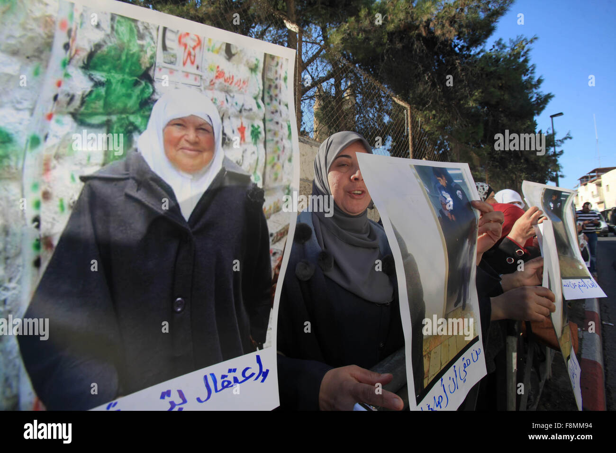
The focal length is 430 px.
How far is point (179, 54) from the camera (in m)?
0.767
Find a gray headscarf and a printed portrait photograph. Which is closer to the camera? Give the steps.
Gray headscarf: pixel (348, 232), depth ≈ 138.1 cm
Printed portrait photograph: pixel (432, 268), depth ≈ 102.1 cm
Compare the depths: 102.1 < 138.1
Answer: printed portrait photograph
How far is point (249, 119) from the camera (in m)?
0.867
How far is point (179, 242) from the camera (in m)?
0.744
